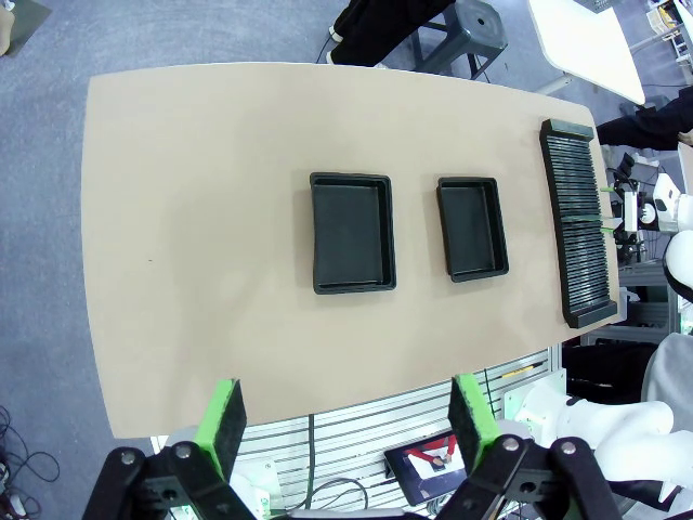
Distance, point (301,122) to point (497,276)?
A. 0.310 meters
B. 0.474 meters
B

Which is further off, point (301,122) or point (577,189)?
A. point (577,189)
B. point (301,122)
A

Let me know whether point (502,132) is farther from the camera than 2 meters.
A. No
B. Yes
A

For my depth test, please say which of point (539,216) and point (300,395) is the farther object.
A. point (539,216)
B. point (300,395)
A

Tell me the distance from the viewpoint to point (361,313).
A. 2.942 meters
B. 0.644 meters
C. 1.069 meters
D. 1.773 meters
B

Between point (539,216) and point (577,189), what's the distance?
A. 0.593 meters
B. 0.295 meters
C. 0.147 meters
D. 0.073 meters
C

what is distance between point (300,395) and point (361,313)
A. 0.103 meters
B. 0.169 meters
B

i need the depth for point (497,276)
A. 1.598 meters
B. 0.740 meters
B

